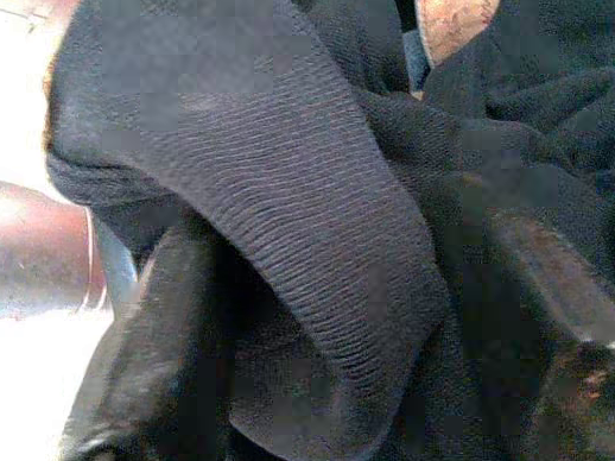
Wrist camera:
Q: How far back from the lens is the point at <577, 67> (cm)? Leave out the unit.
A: 15.7
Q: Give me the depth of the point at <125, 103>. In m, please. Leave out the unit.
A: 0.076
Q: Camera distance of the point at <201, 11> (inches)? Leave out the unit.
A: 3.0
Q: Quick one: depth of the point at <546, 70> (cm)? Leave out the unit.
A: 16.2
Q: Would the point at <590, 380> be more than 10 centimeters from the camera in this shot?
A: no
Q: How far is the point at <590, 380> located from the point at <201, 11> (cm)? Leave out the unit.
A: 7.5
